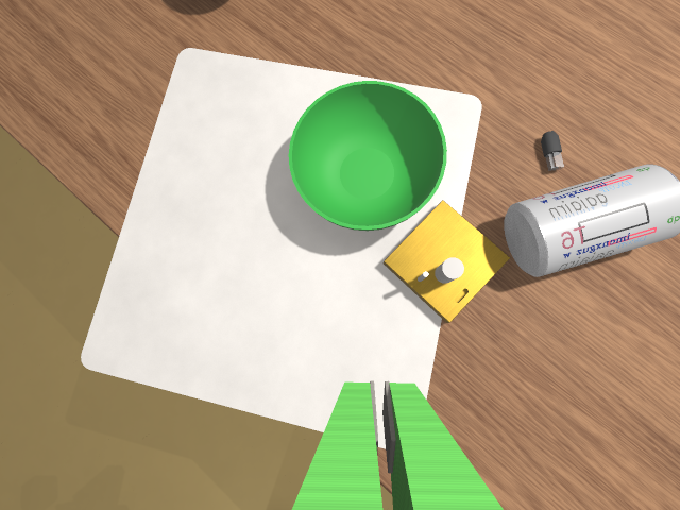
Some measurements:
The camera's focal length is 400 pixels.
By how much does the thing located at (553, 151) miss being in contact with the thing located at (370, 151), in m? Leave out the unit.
0.108
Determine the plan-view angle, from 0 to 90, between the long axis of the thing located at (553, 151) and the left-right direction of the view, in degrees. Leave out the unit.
83
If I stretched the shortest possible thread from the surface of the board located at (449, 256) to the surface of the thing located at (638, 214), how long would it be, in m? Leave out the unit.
0.006
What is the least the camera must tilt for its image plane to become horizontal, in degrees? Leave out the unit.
11
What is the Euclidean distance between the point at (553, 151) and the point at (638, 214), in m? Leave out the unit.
0.097
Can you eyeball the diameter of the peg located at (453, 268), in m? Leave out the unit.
0.018
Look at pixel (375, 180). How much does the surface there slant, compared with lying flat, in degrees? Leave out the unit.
0
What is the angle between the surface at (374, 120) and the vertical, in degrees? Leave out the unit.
43
